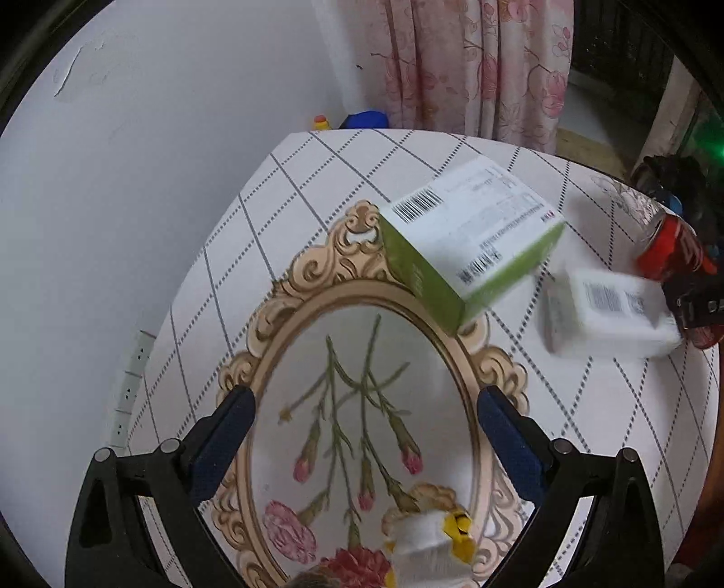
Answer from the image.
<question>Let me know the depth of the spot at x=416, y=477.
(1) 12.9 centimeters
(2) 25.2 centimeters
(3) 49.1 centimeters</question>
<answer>(1)</answer>
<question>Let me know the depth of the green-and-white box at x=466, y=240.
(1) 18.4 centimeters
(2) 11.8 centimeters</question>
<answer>(2)</answer>
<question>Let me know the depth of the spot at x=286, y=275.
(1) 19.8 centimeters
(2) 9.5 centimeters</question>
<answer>(1)</answer>
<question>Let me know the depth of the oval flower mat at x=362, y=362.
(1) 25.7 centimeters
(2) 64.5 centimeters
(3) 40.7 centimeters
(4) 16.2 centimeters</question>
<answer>(4)</answer>
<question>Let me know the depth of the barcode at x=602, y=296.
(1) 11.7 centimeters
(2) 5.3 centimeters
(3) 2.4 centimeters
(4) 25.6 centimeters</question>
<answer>(1)</answer>
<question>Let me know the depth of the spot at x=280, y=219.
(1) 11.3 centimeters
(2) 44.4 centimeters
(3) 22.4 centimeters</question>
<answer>(3)</answer>
